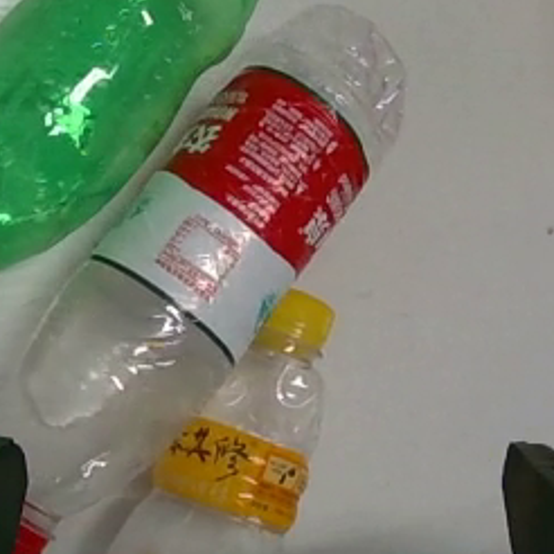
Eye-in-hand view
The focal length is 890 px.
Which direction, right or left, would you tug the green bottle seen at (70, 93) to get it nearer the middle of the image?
right
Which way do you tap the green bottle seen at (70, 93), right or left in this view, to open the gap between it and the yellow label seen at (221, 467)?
left
